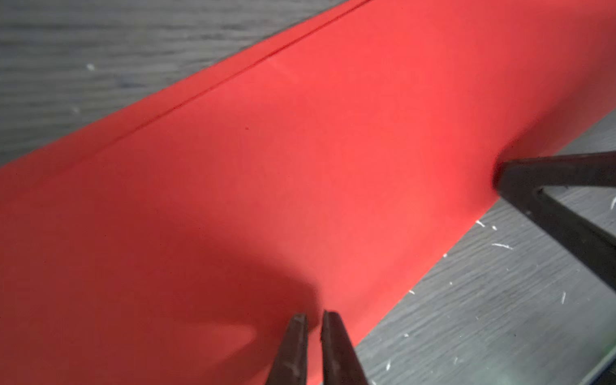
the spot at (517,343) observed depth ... 17.7 cm
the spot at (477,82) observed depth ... 10.6 cm
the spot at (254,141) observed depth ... 7.6 cm
